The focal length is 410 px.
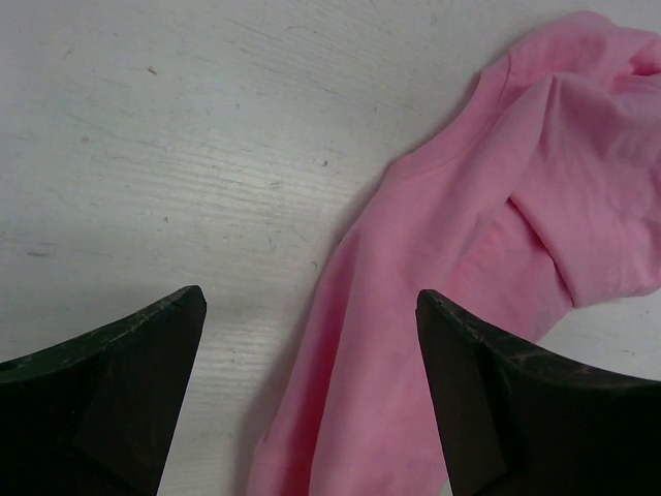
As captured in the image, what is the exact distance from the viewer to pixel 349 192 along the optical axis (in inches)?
9.05

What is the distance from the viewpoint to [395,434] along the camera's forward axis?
21.7cm

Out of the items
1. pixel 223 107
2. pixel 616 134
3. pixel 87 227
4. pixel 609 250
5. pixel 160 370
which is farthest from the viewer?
pixel 609 250

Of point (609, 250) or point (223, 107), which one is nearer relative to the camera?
point (223, 107)

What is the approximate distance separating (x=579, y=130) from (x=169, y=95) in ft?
0.803

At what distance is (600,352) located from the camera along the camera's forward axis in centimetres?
34.1

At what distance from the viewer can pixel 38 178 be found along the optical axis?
16.8cm

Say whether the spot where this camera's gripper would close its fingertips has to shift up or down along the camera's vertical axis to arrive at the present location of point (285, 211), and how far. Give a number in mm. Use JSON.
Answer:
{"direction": "up", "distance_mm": 38}

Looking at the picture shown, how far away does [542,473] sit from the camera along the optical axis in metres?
0.068

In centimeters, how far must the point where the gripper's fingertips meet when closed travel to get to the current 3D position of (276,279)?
6.8

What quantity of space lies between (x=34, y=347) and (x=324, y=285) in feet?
0.440

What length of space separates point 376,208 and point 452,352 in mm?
120

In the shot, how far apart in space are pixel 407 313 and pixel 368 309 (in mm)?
22

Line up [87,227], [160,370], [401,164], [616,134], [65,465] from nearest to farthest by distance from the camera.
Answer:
[65,465]
[160,370]
[87,227]
[401,164]
[616,134]

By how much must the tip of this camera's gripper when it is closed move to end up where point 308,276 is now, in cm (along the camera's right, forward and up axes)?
(-0.3, 7.3, 0.3)

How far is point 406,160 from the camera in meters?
0.234

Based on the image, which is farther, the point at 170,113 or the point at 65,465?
the point at 170,113

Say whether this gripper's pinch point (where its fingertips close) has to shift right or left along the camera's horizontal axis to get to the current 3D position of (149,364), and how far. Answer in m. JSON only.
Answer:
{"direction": "left", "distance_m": 0.040}

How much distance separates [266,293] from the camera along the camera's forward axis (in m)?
0.213

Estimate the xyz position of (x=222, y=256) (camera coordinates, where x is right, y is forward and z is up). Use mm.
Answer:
(-50, 202, -2)

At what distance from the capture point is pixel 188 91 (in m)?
0.191

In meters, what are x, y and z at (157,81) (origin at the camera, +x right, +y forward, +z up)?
(-0.076, 0.185, 0.078)

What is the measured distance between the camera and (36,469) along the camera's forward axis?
0.069 meters

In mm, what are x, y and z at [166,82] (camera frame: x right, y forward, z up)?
(-72, 186, 79)

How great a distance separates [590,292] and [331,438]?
0.223 meters

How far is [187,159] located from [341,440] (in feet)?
0.492
